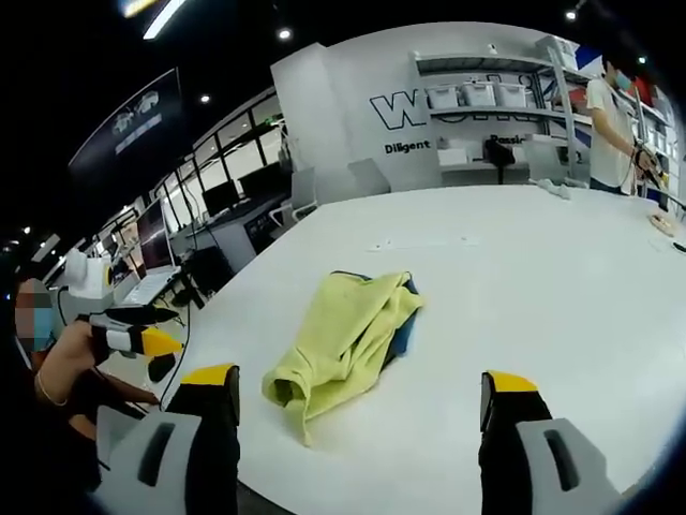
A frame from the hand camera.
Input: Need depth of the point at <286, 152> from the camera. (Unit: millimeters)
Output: Looks like 2328 millimeters.
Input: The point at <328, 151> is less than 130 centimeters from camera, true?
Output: no
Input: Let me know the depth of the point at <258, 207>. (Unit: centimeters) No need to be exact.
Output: Around 219 centimeters.
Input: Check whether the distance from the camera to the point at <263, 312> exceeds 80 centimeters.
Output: no
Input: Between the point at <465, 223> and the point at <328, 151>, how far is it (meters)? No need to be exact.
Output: 2.33 meters or so.
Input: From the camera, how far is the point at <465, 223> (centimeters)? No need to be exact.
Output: I'd estimate 60 centimeters.
